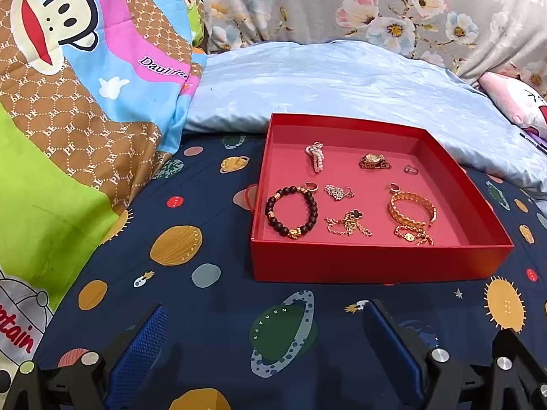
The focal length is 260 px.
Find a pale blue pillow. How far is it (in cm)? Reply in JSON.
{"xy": [347, 84], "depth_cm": 49.8}
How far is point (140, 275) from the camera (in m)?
0.21
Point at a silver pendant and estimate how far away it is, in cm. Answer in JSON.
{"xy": [337, 192], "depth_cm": 27.8}
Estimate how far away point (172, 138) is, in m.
0.36
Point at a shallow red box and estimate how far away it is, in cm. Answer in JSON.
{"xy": [381, 260], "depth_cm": 17.1}
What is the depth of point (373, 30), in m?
0.76
